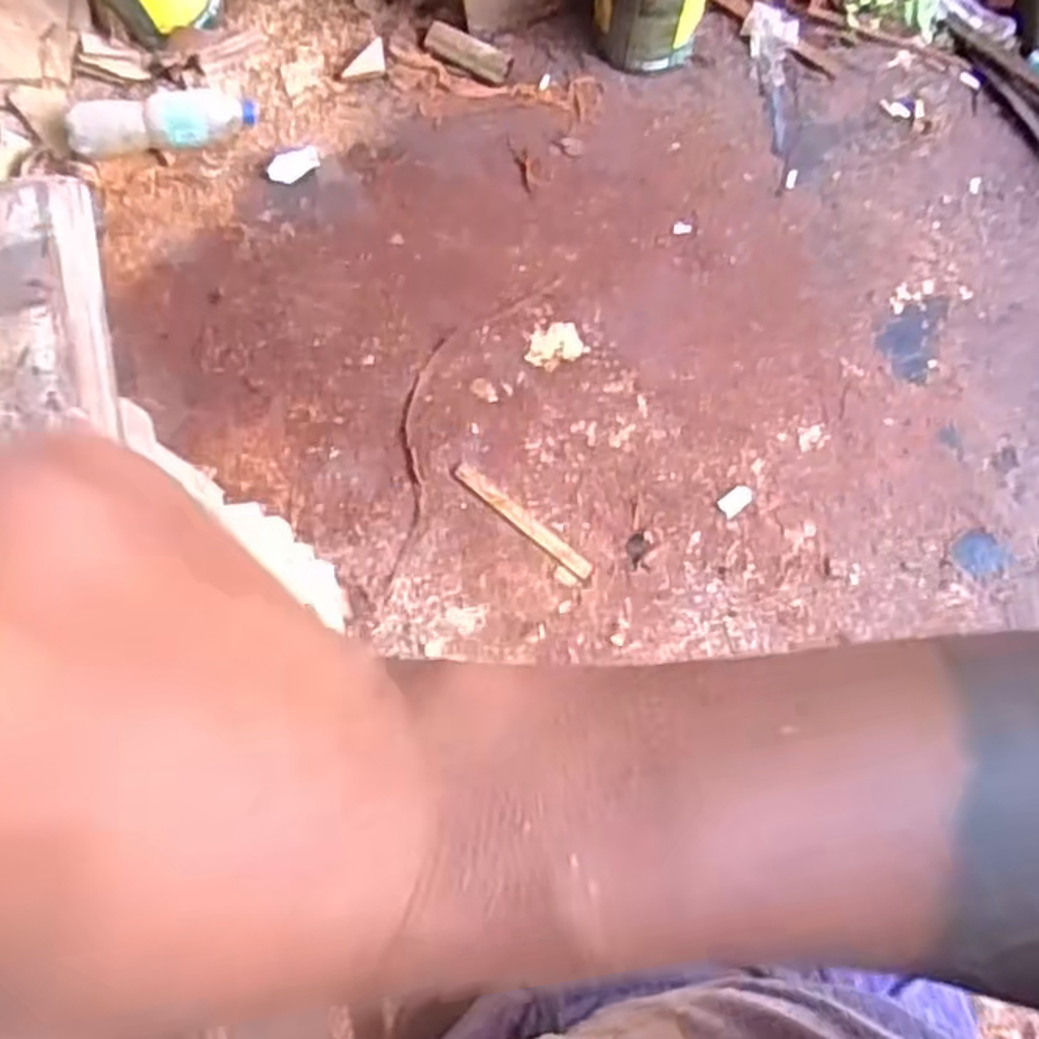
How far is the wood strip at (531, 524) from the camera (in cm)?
132.3
